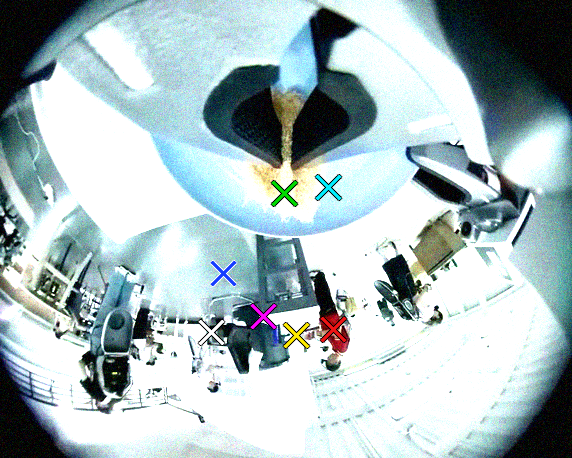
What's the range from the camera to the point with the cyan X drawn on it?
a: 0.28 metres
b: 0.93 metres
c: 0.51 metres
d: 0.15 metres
d
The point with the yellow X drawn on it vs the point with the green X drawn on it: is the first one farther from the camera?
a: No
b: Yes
b
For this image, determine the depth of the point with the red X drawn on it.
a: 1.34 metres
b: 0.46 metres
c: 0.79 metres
a
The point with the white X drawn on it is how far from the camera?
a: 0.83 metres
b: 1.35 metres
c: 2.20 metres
b
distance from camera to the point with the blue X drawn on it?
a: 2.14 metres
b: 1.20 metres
b
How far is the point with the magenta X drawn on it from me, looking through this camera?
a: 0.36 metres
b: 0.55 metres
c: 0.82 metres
c
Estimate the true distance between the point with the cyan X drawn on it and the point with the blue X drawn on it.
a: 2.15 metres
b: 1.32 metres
b
